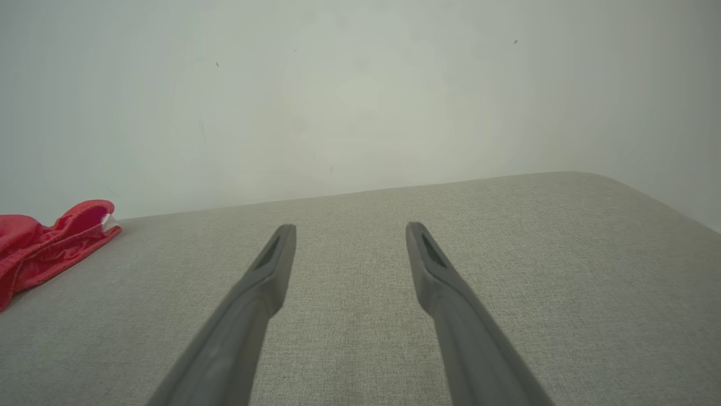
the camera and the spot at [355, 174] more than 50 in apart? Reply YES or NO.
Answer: NO
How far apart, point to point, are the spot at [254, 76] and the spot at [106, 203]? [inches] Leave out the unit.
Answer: 14.1
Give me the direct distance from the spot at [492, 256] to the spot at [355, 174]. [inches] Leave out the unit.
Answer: 16.8
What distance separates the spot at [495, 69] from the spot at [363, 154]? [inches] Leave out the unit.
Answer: 12.1
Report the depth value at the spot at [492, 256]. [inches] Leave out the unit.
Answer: 10.9
